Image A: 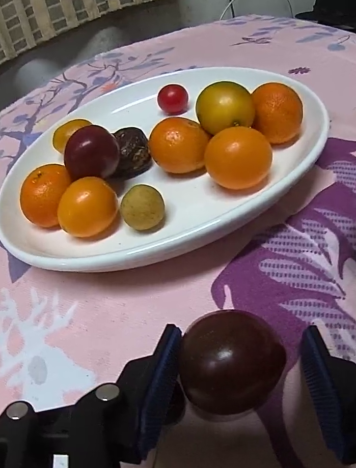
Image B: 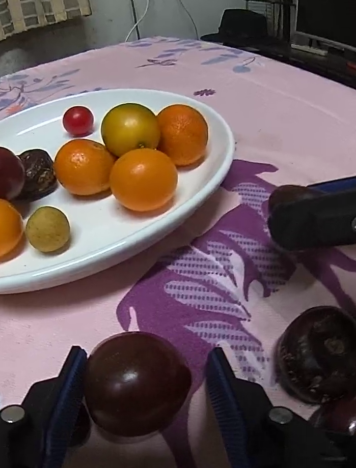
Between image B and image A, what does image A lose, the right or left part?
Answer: Right.
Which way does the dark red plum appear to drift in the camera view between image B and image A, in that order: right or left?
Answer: Right.
